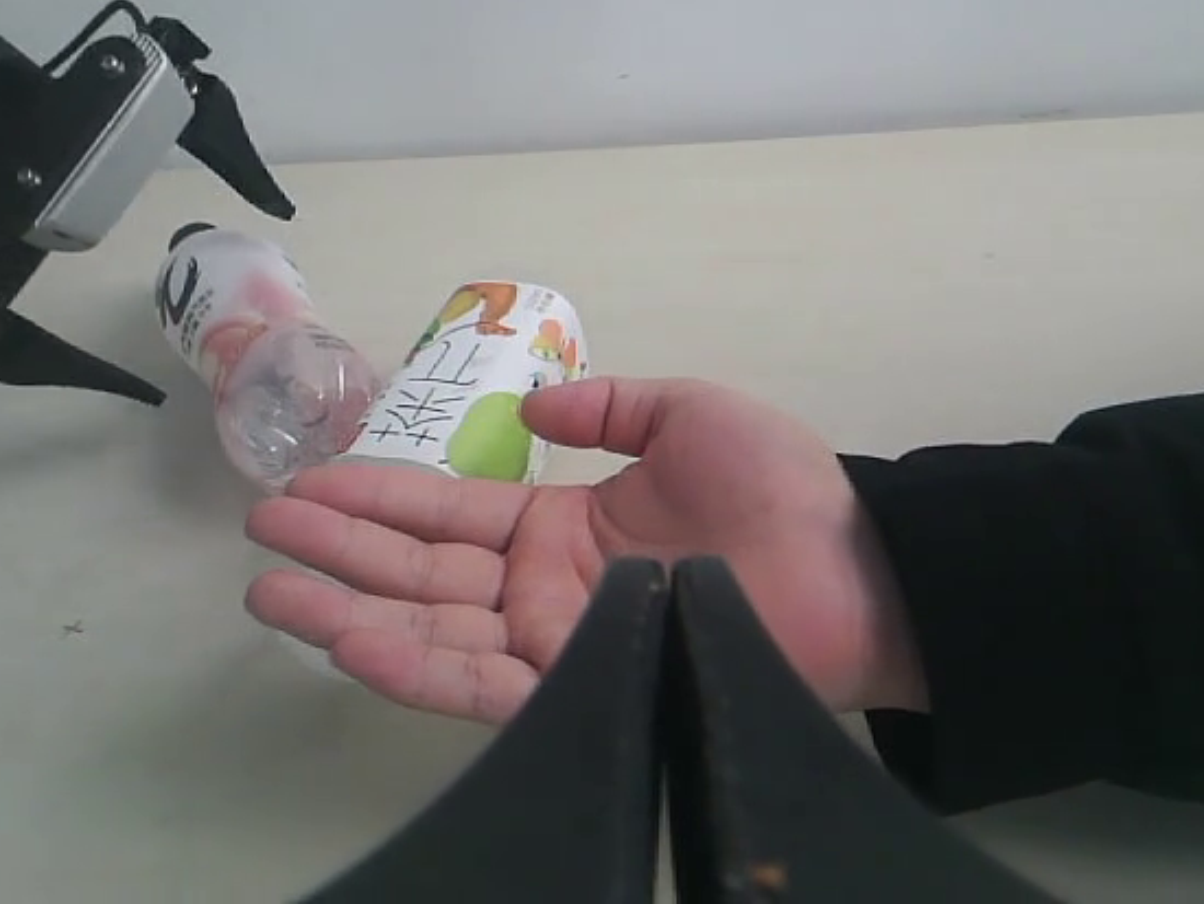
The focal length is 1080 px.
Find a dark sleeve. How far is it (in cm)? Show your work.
Location: (1135, 592)
Endpoints: (1104, 411), (1124, 782)
Size in the image = sqrt((1124 - 1104)^2 + (782 - 411)^2) = 372 px
Actual size ≈ 8.5 cm
Depth = focal length * actual size / size in the image = 1080 * 8.5 / 372 = 24.7 cm
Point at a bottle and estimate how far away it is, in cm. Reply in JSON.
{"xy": [294, 388], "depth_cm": 42.3}
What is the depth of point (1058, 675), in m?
0.235
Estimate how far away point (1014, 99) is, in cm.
64.7
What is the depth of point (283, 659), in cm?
38.9
